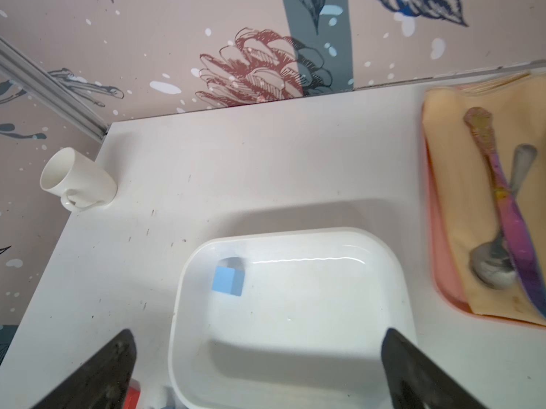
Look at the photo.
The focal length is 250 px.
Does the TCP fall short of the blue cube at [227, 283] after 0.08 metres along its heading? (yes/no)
Yes
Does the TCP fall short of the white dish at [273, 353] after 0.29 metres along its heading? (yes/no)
No
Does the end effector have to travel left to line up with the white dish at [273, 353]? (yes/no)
No
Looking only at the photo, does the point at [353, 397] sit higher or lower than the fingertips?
Lower
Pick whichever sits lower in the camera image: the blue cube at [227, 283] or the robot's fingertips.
The robot's fingertips
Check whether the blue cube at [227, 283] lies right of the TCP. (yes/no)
No
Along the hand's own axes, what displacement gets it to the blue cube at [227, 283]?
Left 0.041 metres; down 0.138 metres; forward 0.174 metres
